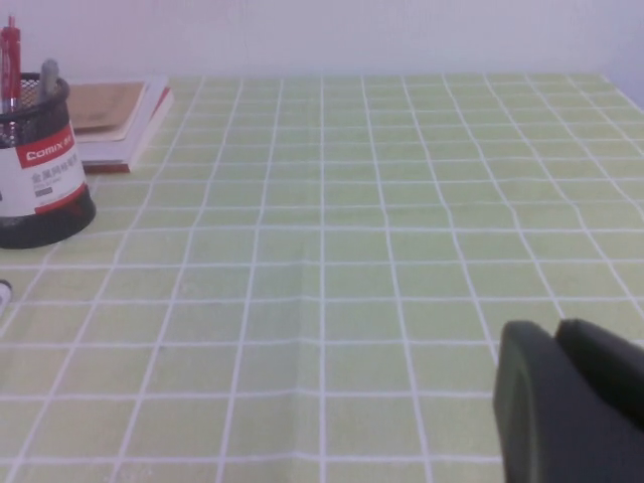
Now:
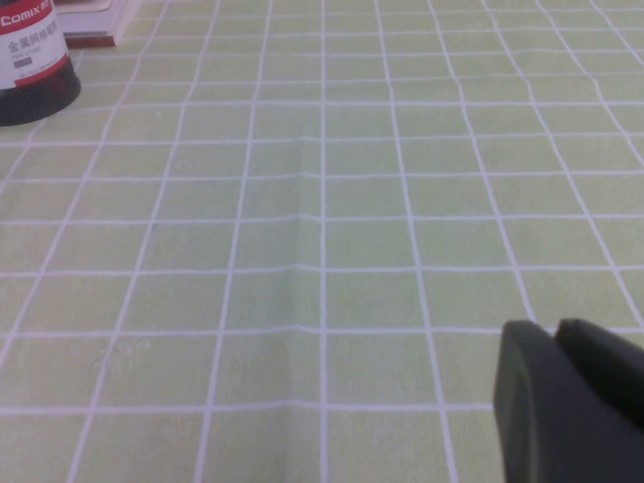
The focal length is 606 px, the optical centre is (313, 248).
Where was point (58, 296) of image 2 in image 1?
[65, 421]
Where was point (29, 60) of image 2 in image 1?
[50, 190]
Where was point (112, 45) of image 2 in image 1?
[126, 171]
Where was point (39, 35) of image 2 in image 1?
[61, 167]
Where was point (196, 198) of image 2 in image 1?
[201, 321]
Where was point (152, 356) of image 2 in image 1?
out of view
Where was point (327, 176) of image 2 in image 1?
[326, 299]
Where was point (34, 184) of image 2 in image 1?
[47, 307]
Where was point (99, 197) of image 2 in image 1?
[108, 320]
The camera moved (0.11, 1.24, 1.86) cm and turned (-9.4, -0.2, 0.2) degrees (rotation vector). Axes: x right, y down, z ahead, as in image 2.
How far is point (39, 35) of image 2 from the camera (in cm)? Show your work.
Match in image 1: (61, 167)
Lens distortion: small
With the camera's turn undone = (61, 167) rotated by (9.4, 0.2, -0.2) degrees = (54, 64)
Parallax in y = 64 - 35 = 29 px
Pixels from centre = 64 - 248 = -184 px
Depth = (focal length · move down - pixels from centre · move ahead) / parallax = (606 · 1.24 - (-184) · 1.86) / 29 = (751.44 - (-342.24)) / 29 = 1093.68 / 29 = 37.7 cm
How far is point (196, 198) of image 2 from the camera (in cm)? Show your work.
Match in image 1: (201, 321)
Lens distortion: small
With the camera's turn undone = (201, 321) rotated by (9.4, 0.2, -0.2) degrees = (204, 222)
Parallax in y = 222 - 198 = 24 px
Pixels from centre = 222 - 248 = -26 px
Depth = (focal length · move down - pixels from centre · move ahead) / parallax = (606 · 1.24 - (-26) · 1.86) / 24 = (751.44 - (-48.36)) / 24 = 799.8 / 24 = 33.3 cm
